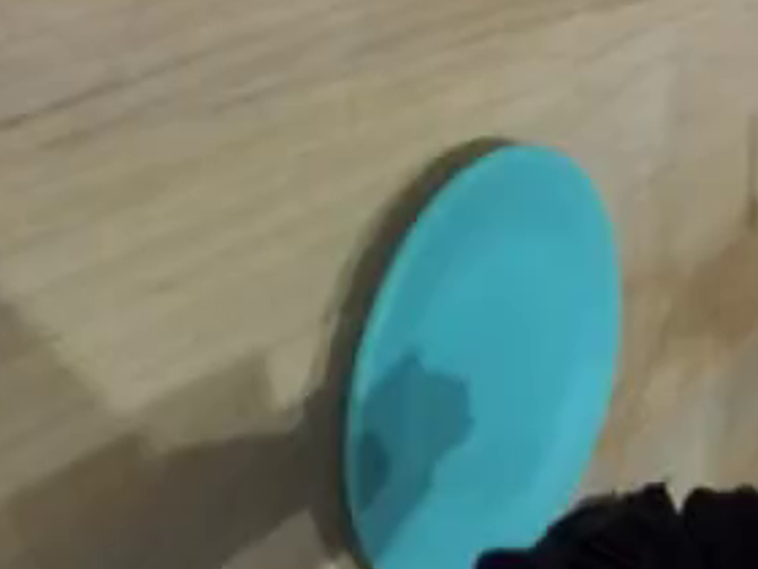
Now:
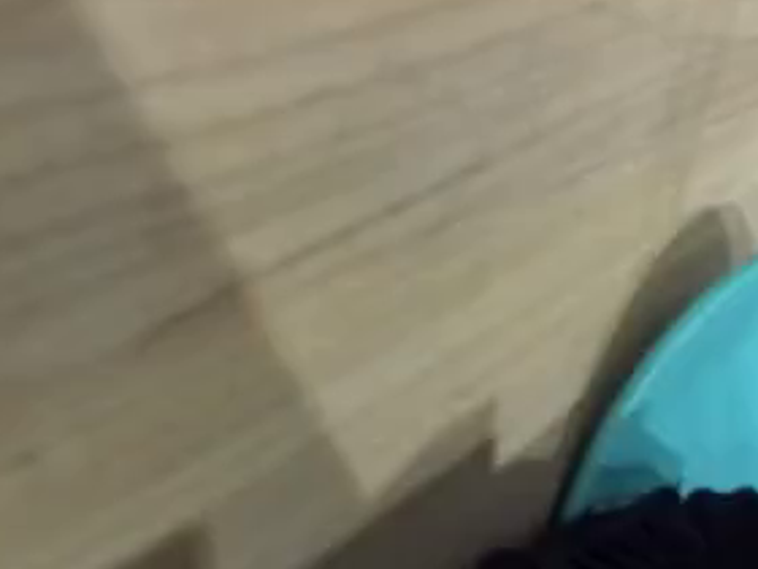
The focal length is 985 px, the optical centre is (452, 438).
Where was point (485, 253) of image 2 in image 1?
[149, 164]
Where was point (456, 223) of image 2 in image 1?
[99, 137]
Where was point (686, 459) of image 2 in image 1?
[462, 354]
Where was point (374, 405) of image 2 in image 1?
[43, 294]
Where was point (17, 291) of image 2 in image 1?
out of view
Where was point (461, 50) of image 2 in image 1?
out of view
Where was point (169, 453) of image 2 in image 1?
out of view
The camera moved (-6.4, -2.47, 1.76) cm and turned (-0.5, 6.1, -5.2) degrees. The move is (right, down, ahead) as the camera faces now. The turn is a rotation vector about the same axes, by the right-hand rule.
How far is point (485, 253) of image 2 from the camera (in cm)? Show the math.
Match in image 1: (149, 164)
Lens distortion: small
Without the rotation = (149, 164) rotated by (0.5, -6.1, 5.2) degrees = (57, 112)
Shift in x = 57 - 485 = -428 px
Pixels from centre = 57 - 452 = -395 px
Depth = (focal length * move right - pixels from centre * move ahead) / shift = (985 * (-6.4) - (-395) * 1.76) / (-428) = (-6304 - (-695.2)) / (-428) = -5608.8 / (-428) = 13.1 cm
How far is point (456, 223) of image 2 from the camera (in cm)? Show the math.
Match in image 1: (99, 137)
Lens distortion: small
Without the rotation = (99, 137) rotated by (0.5, -6.1, 5.2) degrees = (6, 77)
Shift in x = 6 - 456 = -450 px
Pixels from centre = 6 - 452 = -446 px
Depth = (focal length * move right - pixels from centre * move ahead) / shift = (985 * (-6.4) - (-446) * 1.76) / (-450) = (-6304 - (-784.96)) / (-450) = -5519.04 / (-450) = 12.3 cm
